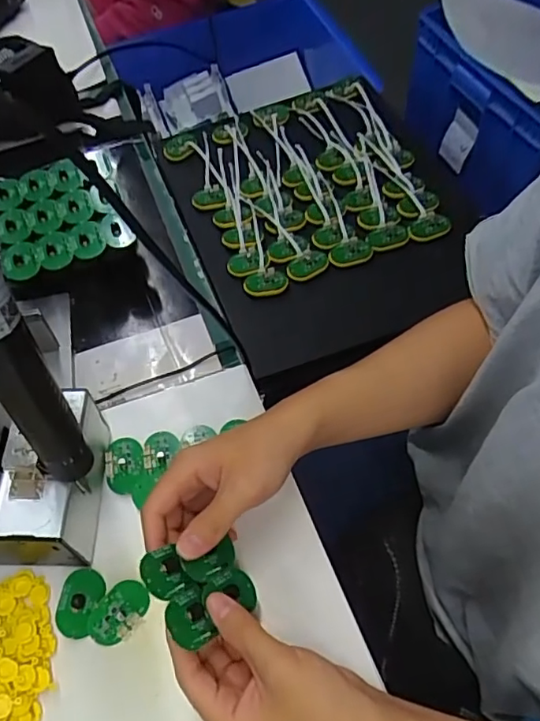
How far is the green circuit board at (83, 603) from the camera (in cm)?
44.5
